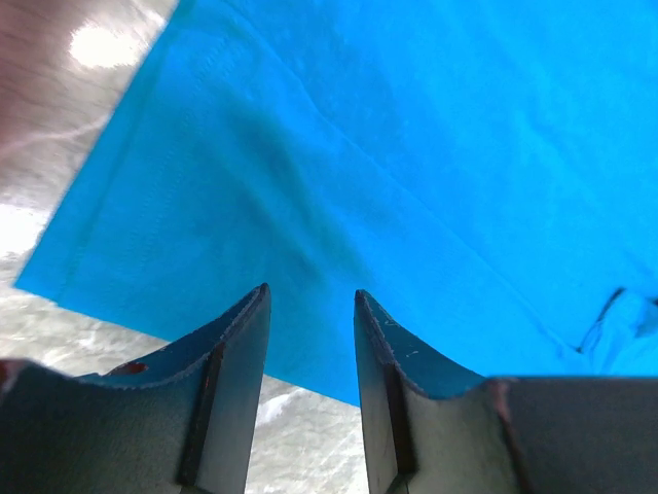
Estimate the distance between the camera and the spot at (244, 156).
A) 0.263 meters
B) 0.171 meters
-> B) 0.171 meters
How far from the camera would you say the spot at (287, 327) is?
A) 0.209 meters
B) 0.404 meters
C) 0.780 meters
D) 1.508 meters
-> A) 0.209 meters
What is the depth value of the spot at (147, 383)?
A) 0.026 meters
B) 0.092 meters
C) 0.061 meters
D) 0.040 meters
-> C) 0.061 meters
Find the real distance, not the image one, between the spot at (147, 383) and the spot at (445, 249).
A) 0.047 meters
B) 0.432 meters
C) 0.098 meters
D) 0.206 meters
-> D) 0.206 meters
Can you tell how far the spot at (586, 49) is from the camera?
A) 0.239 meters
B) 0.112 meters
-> A) 0.239 meters
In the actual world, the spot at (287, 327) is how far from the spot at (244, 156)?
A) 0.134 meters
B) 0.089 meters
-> B) 0.089 meters
